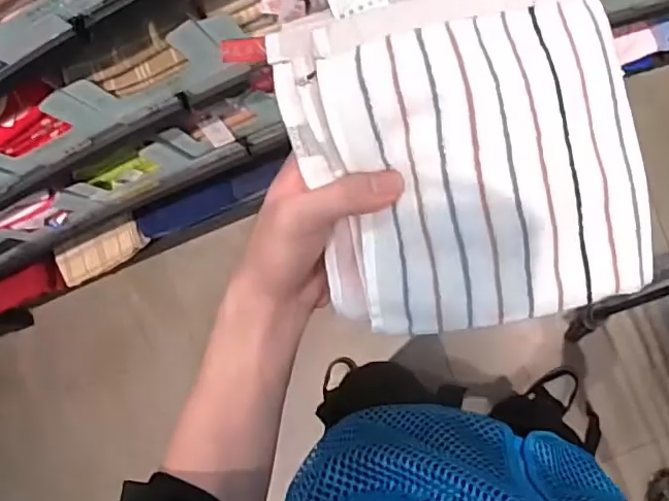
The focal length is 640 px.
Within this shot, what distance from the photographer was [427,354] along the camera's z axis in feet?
4.708

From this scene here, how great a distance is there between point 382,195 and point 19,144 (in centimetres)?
73.9

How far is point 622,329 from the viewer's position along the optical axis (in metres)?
1.391

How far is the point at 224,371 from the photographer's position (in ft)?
1.235

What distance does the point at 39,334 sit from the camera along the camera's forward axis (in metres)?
1.798

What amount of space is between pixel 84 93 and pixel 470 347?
1.040m

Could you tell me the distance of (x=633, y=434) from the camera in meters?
1.327

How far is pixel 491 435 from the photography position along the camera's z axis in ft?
1.787

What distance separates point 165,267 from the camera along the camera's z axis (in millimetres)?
1761

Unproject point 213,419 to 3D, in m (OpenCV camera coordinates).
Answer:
(-0.077, 0.104, 0.381)

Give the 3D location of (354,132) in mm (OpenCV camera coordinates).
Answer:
(9, -58, 310)

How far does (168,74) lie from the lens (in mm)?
828

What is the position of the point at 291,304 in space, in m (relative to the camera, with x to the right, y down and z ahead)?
(-0.025, 0.031, 0.373)

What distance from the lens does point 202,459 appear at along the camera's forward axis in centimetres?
38.5
